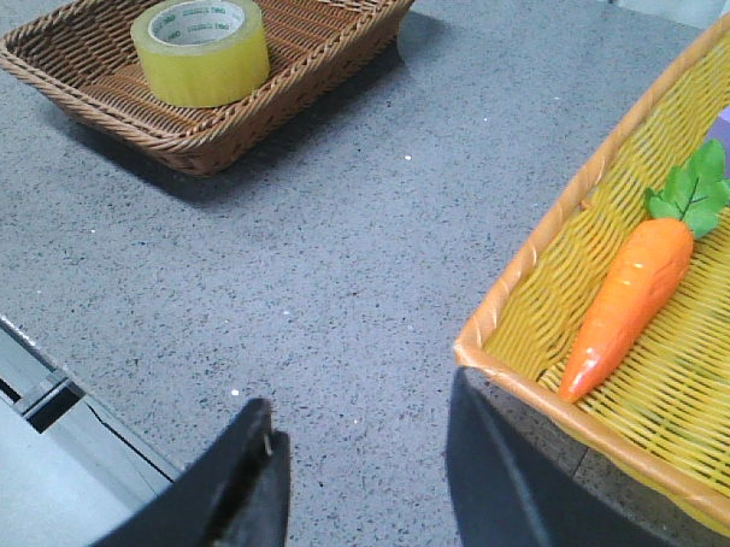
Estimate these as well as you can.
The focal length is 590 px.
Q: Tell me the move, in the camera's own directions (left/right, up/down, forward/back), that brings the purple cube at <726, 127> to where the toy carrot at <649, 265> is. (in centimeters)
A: 6.7 centimeters left, 8.9 centimeters down, 3.6 centimeters back.
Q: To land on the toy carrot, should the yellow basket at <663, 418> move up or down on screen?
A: Up.
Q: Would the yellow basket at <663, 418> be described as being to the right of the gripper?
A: Yes.
